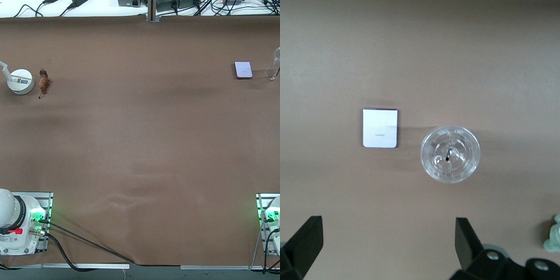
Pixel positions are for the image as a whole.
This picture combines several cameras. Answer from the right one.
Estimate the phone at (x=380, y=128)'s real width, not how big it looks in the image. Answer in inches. 3
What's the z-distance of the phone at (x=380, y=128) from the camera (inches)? 20
